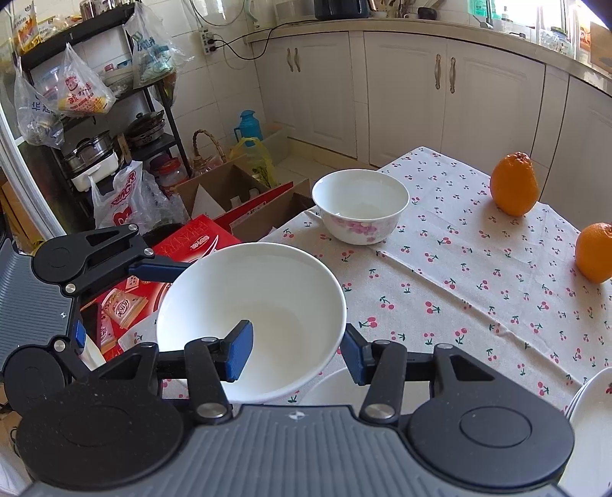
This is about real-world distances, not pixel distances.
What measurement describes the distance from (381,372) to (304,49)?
5.160 ft

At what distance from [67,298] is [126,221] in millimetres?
960

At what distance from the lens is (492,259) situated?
0.291 metres

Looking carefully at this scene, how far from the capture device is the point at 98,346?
43.6 cm

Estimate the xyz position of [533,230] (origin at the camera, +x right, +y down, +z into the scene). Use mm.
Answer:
(351, -47, 312)

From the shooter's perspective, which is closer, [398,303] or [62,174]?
[398,303]

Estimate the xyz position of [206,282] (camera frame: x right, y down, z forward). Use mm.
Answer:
(-57, 13, 174)

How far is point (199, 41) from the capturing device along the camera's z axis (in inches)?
47.28

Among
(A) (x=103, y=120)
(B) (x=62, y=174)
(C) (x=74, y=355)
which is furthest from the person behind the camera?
(A) (x=103, y=120)

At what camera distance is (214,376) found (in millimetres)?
73

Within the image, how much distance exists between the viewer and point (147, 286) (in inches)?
21.00

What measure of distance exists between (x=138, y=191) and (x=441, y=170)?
1.047 meters

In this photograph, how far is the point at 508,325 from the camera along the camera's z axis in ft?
0.752

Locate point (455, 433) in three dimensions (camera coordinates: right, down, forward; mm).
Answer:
(33, 35, 44)

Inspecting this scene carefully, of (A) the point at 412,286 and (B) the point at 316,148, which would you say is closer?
(A) the point at 412,286

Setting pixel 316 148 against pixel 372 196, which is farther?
pixel 316 148

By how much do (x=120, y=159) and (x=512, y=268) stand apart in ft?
4.705

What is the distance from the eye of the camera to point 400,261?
0.307 m

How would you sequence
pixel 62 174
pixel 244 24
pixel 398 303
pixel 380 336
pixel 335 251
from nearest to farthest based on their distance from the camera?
pixel 380 336 < pixel 398 303 < pixel 335 251 < pixel 62 174 < pixel 244 24

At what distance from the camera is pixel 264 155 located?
1.272 meters

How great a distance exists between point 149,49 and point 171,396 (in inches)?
47.92

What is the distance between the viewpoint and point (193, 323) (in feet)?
0.542

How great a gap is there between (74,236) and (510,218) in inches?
20.18
